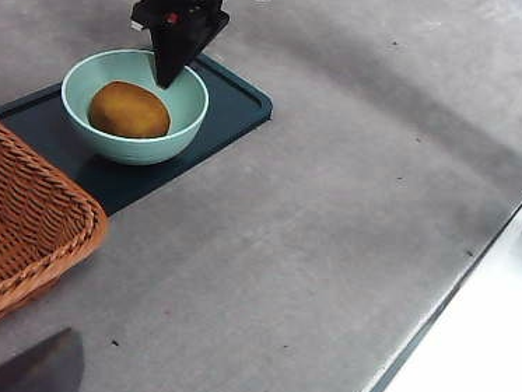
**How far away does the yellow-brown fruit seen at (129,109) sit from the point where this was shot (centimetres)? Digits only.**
55.6

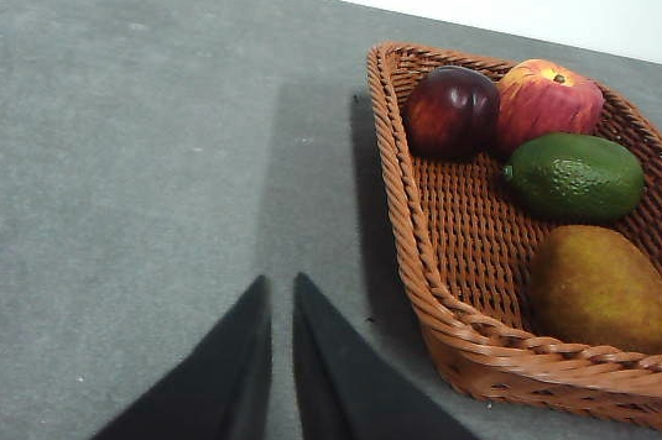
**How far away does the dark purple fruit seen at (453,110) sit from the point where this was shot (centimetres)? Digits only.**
36.5

